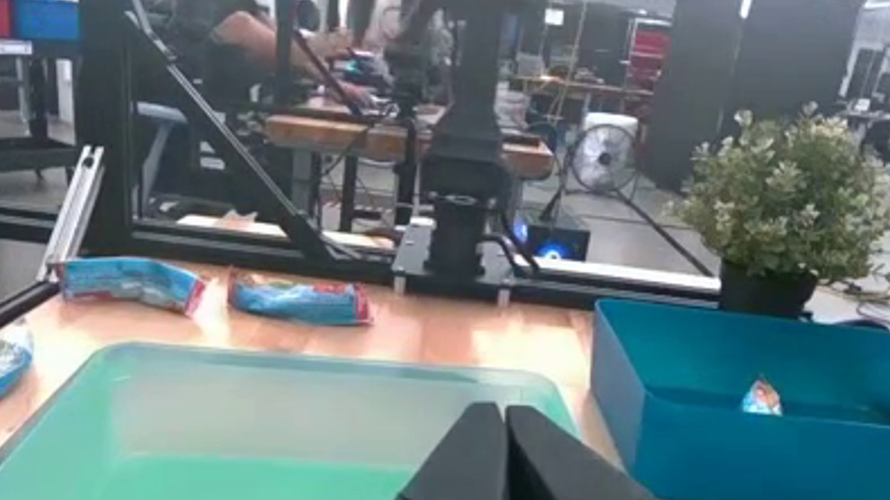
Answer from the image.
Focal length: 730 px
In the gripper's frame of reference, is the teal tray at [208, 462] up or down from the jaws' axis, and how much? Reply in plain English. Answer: The up/down move of the end effector in its own frame that lines it up with the teal tray at [208, 462] is 169 millimeters down.
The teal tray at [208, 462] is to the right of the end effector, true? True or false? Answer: false
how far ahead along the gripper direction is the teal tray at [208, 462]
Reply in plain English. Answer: Ignoring sideways offset, the teal tray at [208, 462] is ahead of the fingertips along the gripper's axis by 276 millimeters.
